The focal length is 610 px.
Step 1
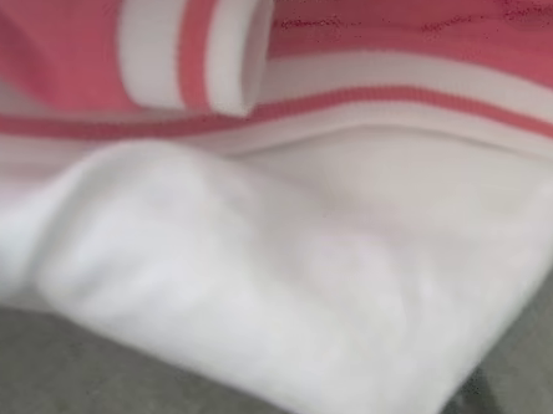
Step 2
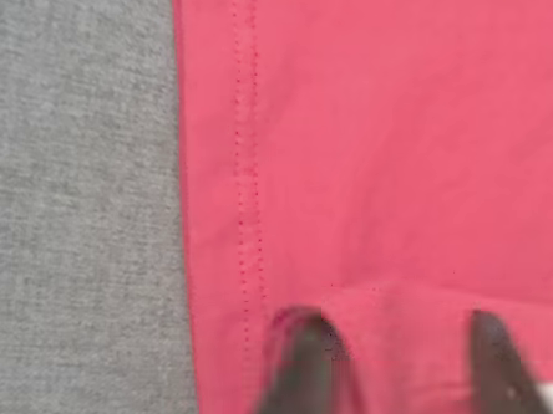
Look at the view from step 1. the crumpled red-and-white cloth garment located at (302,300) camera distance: 0.082 m
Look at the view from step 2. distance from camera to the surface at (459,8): 0.169 m
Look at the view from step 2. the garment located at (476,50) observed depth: 0.170 m
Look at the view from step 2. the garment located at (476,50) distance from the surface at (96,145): 0.103 m
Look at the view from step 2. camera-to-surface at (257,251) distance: 0.147 m
